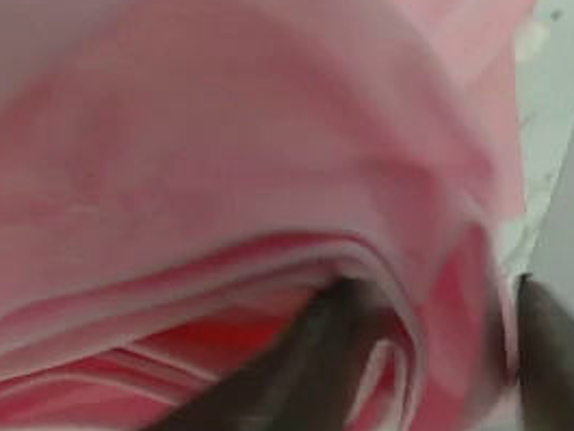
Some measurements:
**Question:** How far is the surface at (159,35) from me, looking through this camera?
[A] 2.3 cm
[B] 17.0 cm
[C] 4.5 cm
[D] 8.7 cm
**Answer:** B

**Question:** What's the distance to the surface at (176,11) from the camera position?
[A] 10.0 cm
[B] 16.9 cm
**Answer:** B

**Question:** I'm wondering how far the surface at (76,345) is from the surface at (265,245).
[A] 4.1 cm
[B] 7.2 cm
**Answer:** A

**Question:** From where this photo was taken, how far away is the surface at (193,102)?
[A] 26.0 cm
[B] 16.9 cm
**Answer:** B

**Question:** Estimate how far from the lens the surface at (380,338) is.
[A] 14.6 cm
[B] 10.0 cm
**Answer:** A

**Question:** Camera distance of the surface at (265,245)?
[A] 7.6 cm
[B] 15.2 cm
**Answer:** B

